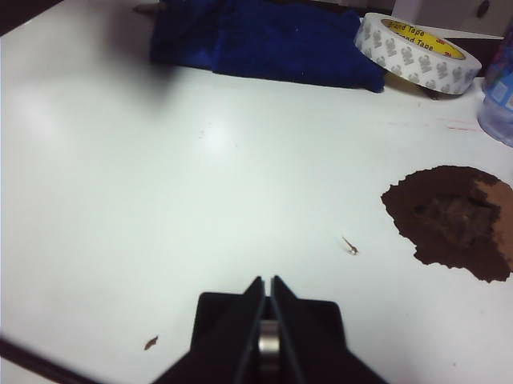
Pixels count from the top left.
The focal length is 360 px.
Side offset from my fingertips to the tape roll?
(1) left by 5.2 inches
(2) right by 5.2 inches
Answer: (2)
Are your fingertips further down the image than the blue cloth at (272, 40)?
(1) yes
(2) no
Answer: (1)
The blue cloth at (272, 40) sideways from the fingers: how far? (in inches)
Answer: Right by 0.5 inches.
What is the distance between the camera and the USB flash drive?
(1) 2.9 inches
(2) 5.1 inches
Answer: (1)
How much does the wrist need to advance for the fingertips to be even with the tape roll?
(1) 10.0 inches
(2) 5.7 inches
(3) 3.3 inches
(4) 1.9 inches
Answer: (1)
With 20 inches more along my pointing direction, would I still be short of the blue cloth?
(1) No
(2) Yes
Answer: (1)
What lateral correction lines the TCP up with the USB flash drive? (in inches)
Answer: Right by 0.4 inches.
